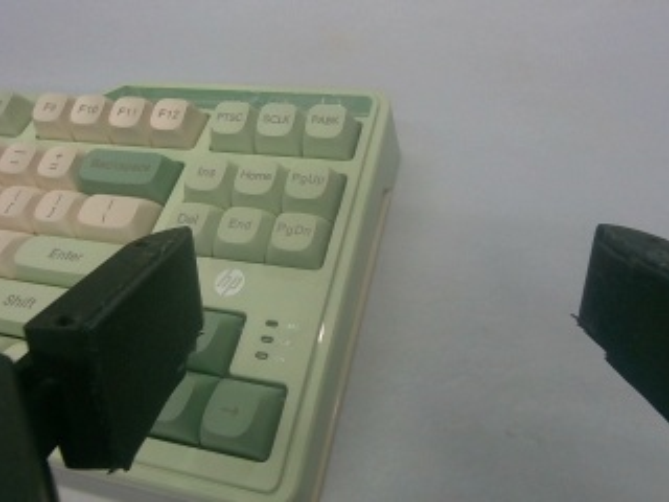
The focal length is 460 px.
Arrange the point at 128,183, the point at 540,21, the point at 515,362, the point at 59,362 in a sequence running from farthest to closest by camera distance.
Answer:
the point at 540,21, the point at 128,183, the point at 515,362, the point at 59,362

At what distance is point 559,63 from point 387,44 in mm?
93

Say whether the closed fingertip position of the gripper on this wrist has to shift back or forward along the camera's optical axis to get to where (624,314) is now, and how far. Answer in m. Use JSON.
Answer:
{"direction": "back", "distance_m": 0.034}

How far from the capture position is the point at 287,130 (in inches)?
6.53

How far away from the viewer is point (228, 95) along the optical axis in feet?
0.639

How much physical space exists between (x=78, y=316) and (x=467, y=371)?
0.115 metres

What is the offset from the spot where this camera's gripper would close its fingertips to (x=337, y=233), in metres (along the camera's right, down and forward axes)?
(-0.014, -0.012, 0.038)

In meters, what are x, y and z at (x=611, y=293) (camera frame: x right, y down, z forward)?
(0.050, 0.008, 0.080)

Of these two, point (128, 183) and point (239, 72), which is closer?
point (128, 183)

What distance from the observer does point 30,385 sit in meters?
0.065

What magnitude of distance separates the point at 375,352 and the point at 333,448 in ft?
0.109

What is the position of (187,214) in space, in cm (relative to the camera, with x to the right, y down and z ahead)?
(-5.0, -1.2, 15.6)

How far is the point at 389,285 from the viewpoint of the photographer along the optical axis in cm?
16.8

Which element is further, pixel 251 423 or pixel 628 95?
pixel 628 95

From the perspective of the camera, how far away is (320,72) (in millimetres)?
252

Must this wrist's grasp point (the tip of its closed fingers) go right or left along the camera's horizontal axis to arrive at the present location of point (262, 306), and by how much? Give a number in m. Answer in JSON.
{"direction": "left", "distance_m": 0.037}

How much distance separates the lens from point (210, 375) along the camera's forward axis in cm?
13.0

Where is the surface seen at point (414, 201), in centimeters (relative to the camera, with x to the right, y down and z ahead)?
(3.4, -2.1, 18.9)

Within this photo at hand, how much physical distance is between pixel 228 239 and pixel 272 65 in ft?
0.503

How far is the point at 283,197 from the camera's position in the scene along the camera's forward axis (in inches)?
6.09

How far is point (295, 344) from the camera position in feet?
0.434

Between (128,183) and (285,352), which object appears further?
(128,183)

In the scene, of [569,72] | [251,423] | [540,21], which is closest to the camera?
[251,423]

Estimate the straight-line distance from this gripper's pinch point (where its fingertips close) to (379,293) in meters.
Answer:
0.055

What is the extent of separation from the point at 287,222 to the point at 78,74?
0.223 meters

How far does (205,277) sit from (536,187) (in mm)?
134

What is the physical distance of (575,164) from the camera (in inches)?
7.37
